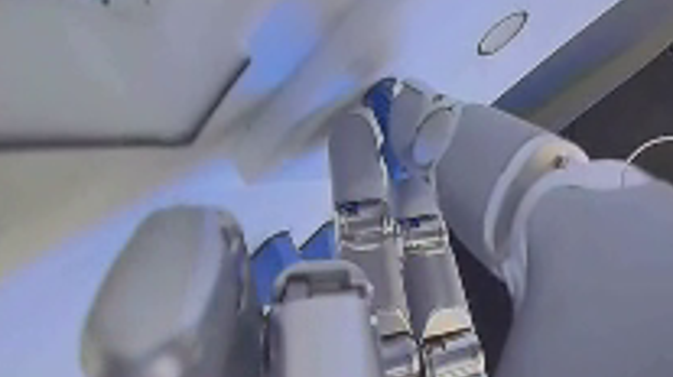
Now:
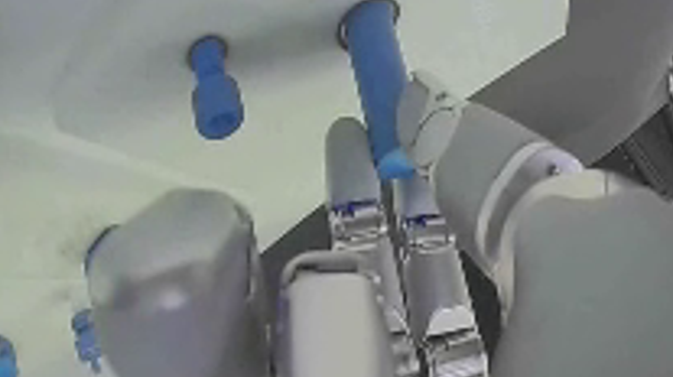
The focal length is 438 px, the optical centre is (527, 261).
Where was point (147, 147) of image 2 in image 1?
[303, 175]
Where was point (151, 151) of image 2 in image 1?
[305, 177]
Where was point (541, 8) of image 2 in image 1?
out of view
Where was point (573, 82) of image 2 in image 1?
[637, 16]
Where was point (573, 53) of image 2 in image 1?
out of view
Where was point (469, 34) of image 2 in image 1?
[563, 13]
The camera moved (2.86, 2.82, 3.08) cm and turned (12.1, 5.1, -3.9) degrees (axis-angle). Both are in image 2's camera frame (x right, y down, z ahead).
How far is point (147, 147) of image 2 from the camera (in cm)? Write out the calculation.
Match in image 1: (303, 175)
Lens distortion: too large to triangulate
Depth ≈ 10.5 cm
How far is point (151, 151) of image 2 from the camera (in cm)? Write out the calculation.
Match in image 1: (305, 177)
Lens distortion: too large to triangulate
Depth ≈ 10.7 cm
